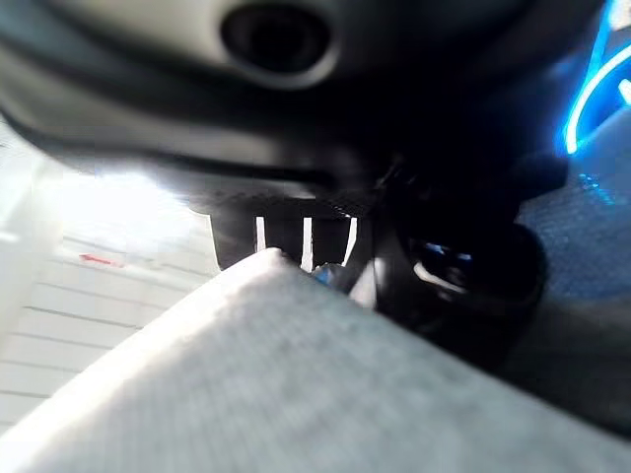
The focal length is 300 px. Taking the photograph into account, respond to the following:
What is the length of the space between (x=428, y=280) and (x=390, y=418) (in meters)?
0.028

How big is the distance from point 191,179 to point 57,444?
0.182 ft

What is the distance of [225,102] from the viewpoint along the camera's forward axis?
0.167 feet

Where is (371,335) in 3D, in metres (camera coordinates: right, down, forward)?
(0.008, 0.018, 0.060)

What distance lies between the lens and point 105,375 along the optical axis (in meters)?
0.065

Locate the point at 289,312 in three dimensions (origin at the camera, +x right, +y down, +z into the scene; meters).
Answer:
(-0.009, 0.015, 0.067)

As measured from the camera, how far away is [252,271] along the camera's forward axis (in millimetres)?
83

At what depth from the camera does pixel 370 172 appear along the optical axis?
0.064 metres

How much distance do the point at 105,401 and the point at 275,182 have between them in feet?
0.182

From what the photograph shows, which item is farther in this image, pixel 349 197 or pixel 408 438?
pixel 349 197

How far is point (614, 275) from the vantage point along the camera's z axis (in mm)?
65

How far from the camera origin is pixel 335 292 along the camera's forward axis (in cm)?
7.1

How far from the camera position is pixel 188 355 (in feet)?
0.211

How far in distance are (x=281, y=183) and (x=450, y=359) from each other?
48 millimetres

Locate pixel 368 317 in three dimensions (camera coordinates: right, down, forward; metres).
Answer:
(0.008, 0.015, 0.063)

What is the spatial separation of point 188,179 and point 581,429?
0.264 ft

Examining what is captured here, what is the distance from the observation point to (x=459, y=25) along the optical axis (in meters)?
0.042

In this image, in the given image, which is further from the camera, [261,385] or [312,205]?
[312,205]

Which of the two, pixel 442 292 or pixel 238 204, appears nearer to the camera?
pixel 442 292

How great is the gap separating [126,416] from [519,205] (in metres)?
0.092

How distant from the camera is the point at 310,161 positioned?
6.1 centimetres
